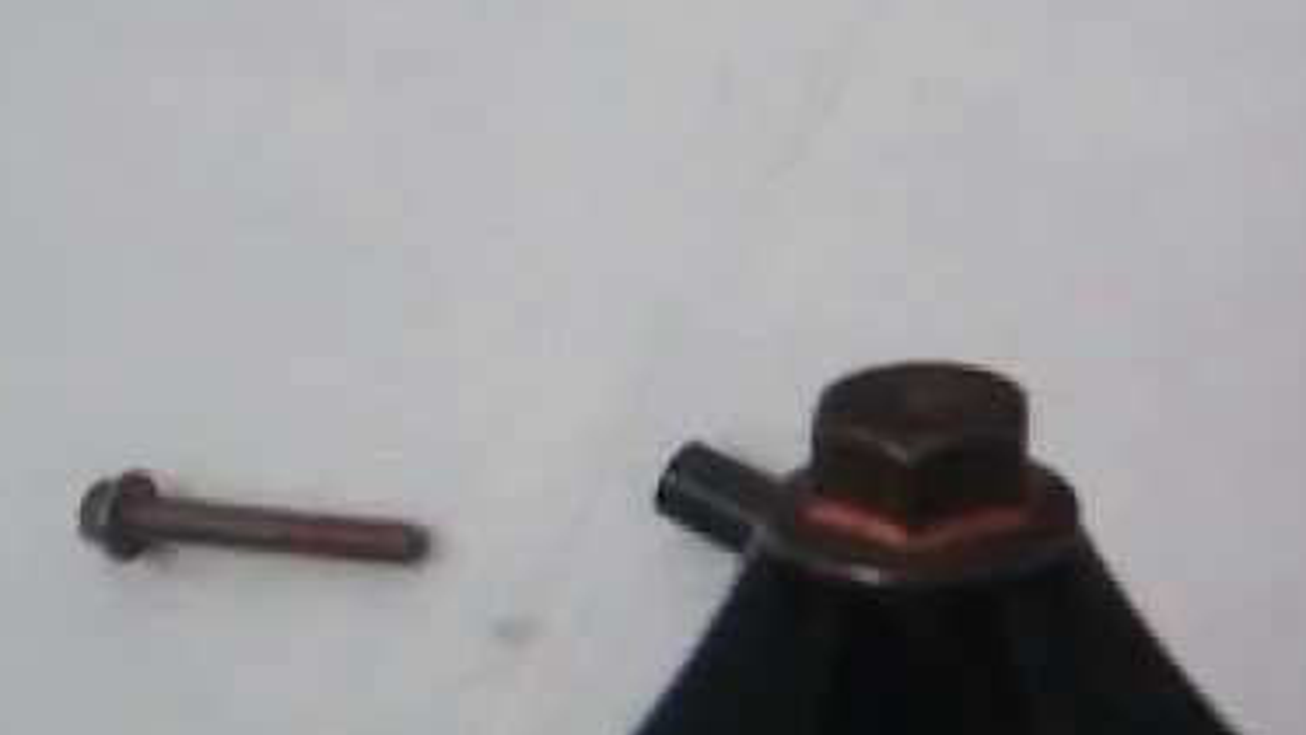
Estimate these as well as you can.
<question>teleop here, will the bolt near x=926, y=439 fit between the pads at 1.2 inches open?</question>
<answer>Yes.</answer>
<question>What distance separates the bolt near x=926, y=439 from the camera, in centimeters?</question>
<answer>10.9 centimeters.</answer>
